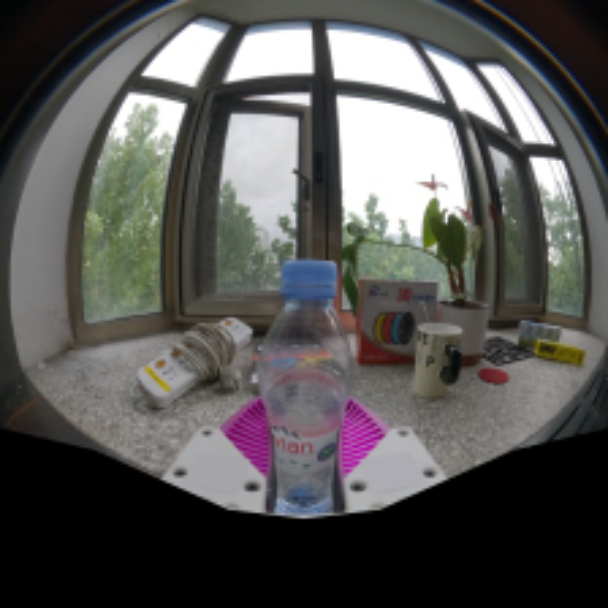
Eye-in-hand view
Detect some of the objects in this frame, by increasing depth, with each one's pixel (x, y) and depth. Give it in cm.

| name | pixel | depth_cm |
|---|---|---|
| white mug | [438, 351] | 35.4 |
| white power strip | [169, 373] | 36.5 |
| red round coaster | [492, 375] | 40.0 |
| potted plant | [451, 240] | 48.4 |
| red cardboard box | [389, 310] | 54.9 |

